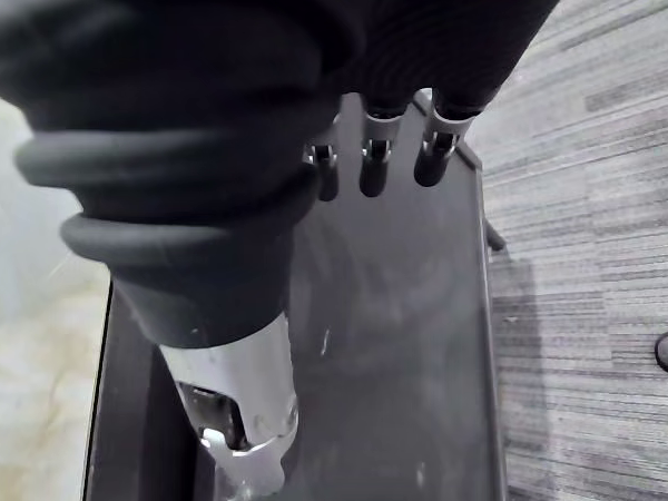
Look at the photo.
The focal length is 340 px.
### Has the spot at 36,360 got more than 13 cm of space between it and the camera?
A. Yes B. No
B.

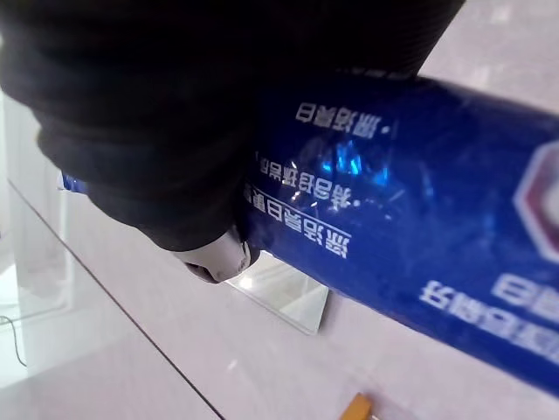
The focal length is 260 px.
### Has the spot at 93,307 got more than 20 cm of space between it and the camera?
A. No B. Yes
B.

